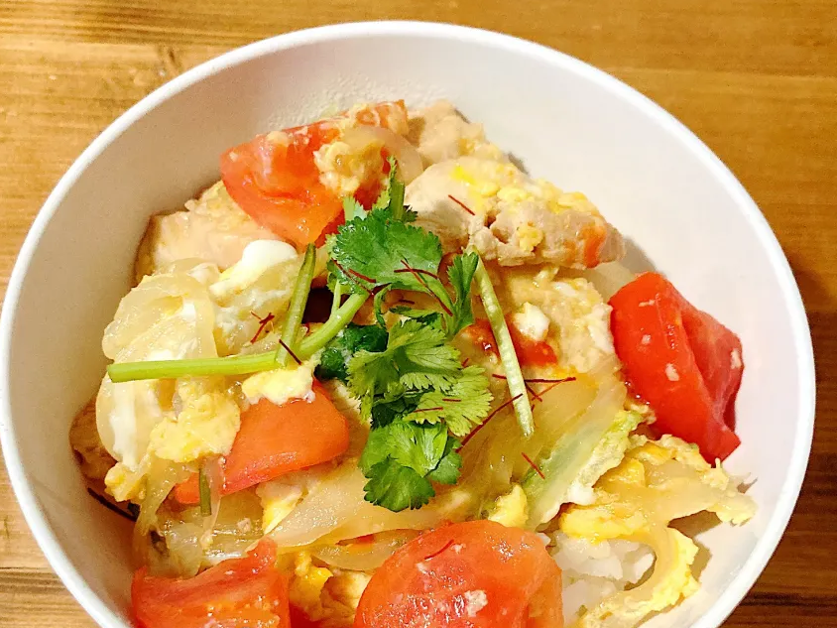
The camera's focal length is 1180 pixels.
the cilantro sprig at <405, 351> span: 66 mm.
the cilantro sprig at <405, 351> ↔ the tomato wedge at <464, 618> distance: 53 mm.
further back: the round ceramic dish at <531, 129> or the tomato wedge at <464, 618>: The round ceramic dish.
